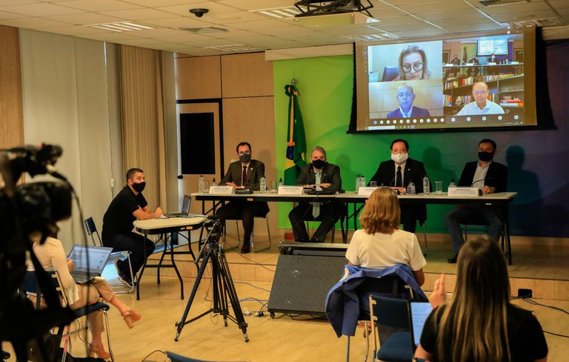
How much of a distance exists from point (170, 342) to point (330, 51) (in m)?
5.19

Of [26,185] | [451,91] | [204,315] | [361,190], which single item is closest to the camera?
[26,185]

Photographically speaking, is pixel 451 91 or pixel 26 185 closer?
pixel 26 185

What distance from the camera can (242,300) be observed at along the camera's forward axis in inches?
253

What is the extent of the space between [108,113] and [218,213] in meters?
2.18

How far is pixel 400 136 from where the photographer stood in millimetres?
8805

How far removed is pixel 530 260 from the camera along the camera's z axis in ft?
23.1

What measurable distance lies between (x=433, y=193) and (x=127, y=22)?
381cm

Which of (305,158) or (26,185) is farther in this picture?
(305,158)

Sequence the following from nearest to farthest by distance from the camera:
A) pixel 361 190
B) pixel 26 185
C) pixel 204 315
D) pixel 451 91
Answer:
pixel 26 185, pixel 204 315, pixel 361 190, pixel 451 91

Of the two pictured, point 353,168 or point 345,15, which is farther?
point 353,168

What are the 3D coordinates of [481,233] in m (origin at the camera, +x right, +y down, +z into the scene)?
(2.57, 0.68, 8.45)

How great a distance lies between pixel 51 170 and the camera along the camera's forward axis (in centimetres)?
152

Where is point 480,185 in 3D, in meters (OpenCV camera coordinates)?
(2.23, 0.05, 7.39)

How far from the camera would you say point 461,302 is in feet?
7.55

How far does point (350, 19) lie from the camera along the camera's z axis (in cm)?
600

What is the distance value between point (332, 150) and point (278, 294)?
3848 millimetres

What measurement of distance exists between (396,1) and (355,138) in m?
3.22

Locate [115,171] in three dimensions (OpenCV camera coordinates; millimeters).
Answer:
(-2321, -127, 8906)

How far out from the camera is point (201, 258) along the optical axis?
771 centimetres

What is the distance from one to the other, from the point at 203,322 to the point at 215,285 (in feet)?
1.97

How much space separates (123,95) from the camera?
896cm

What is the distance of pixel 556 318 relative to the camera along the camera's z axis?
549 centimetres
